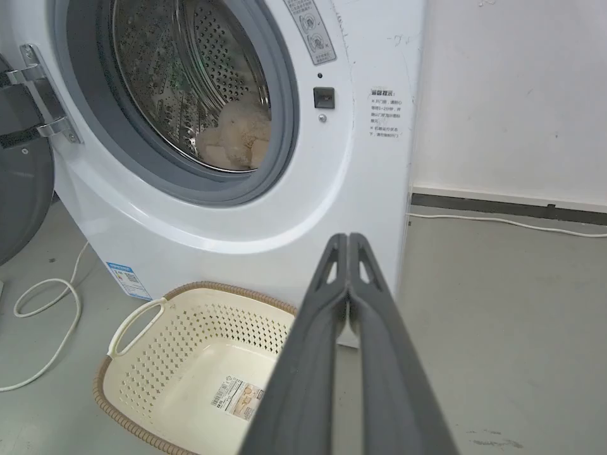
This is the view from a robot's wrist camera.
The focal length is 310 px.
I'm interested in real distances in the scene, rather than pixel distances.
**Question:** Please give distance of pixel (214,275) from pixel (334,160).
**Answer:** ~33.4 cm.

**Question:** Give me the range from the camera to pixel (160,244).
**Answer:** ~60.1 cm.

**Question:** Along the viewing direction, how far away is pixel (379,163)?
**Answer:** ~35.3 cm.

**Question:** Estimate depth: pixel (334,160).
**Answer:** ~39.2 cm.

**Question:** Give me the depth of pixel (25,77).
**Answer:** ~46.9 cm.

